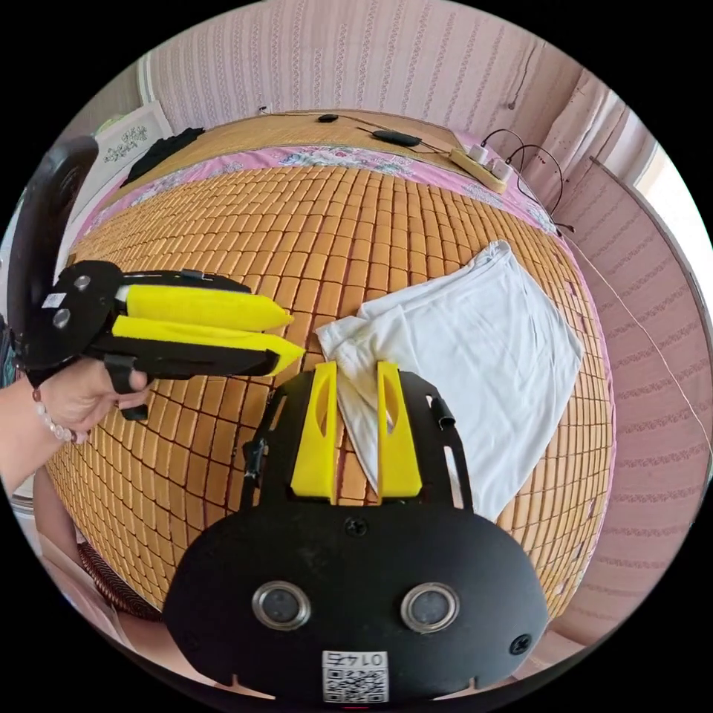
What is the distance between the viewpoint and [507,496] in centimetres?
15.9

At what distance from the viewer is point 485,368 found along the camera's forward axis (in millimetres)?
194

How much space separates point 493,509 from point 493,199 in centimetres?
60.4

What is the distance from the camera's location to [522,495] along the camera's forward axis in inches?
6.29

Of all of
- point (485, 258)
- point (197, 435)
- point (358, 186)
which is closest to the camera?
point (197, 435)

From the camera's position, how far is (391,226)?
0.258 meters

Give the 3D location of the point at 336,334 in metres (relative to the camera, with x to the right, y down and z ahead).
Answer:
(-0.021, -0.029, 0.194)

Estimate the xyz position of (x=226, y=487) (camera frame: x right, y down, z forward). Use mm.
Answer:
(-120, 110, 148)

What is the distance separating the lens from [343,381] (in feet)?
0.601

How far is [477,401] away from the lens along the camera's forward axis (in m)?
0.184

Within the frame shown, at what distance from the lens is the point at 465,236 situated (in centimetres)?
26.7

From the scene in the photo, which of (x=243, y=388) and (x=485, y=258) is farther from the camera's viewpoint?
(x=485, y=258)

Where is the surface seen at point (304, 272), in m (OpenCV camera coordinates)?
(-0.061, -0.106, 0.218)

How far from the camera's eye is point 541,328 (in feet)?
0.707

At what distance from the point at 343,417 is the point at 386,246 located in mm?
213

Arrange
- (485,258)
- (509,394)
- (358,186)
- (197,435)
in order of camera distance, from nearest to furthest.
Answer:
(197,435) → (509,394) → (485,258) → (358,186)

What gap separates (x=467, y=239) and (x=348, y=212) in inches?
7.38

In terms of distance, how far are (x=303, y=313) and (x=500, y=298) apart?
0.241 m

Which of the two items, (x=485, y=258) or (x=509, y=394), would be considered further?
(x=485, y=258)

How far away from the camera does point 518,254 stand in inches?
10.80

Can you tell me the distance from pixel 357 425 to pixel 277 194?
388 mm

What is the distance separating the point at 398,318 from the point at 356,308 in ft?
0.144

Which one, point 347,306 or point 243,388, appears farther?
point 347,306
